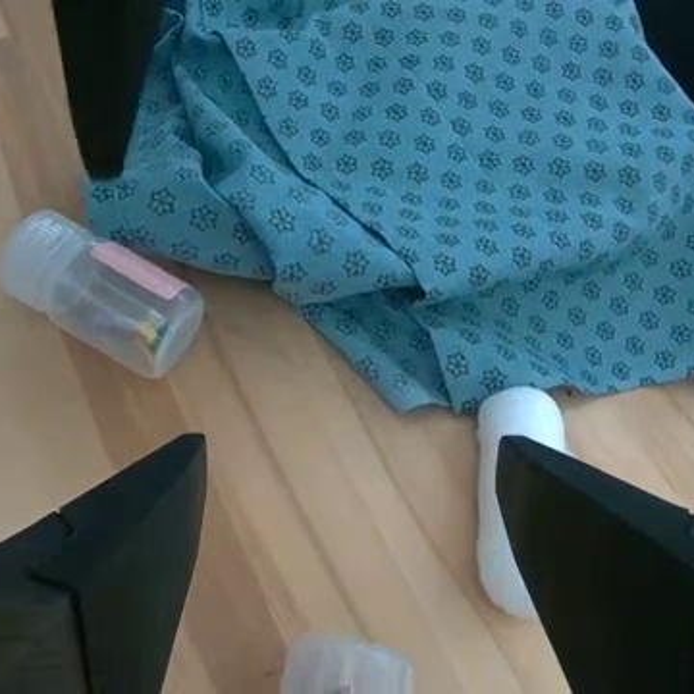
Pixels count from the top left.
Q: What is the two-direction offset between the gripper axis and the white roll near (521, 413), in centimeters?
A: 6.7 cm to the right and 4.3 cm down
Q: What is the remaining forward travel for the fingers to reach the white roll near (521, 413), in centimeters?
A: 10.5 cm
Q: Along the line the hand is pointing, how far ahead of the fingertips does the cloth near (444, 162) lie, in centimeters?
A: 18.2 cm
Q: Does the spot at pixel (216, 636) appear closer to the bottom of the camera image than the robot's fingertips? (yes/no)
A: Yes
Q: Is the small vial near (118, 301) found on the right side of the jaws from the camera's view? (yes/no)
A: No
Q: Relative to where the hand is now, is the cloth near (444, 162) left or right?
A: Right
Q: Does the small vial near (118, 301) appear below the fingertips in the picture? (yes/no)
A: No
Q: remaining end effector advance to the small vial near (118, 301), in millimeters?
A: 94 mm
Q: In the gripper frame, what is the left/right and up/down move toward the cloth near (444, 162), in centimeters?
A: 4.9 cm to the right and 3.8 cm up
